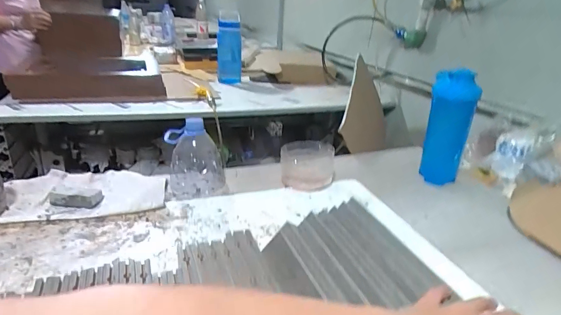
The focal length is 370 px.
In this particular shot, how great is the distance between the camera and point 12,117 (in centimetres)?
124.7

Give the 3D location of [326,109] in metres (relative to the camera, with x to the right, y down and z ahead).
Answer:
(0.181, -0.192, 1.447)

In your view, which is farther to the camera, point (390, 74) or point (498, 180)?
point (390, 74)

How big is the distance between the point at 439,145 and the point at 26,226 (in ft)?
2.418

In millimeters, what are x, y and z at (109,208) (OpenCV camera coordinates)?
(-281, 84, 600)

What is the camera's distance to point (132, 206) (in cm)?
61.0

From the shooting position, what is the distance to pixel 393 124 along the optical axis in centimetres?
148.4

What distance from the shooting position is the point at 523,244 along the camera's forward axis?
1.898ft

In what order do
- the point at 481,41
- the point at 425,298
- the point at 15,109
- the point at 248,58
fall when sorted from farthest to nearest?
the point at 248,58 → the point at 15,109 → the point at 481,41 → the point at 425,298

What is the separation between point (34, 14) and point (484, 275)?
8.736 feet

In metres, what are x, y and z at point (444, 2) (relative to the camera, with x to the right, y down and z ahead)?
(0.482, -0.458, 1.075)

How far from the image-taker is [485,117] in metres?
0.894

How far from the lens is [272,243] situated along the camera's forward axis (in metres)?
0.457

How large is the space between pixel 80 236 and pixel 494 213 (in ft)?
2.268

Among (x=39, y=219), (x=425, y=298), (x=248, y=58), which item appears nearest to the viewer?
(x=425, y=298)

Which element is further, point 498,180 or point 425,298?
point 498,180

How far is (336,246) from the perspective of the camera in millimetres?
455

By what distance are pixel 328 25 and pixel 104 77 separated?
143.8 centimetres

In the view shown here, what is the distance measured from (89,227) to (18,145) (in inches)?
43.21

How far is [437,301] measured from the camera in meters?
0.354

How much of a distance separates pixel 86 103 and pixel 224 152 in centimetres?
59.7

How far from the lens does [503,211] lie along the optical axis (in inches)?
26.37

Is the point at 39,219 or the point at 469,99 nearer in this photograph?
the point at 39,219
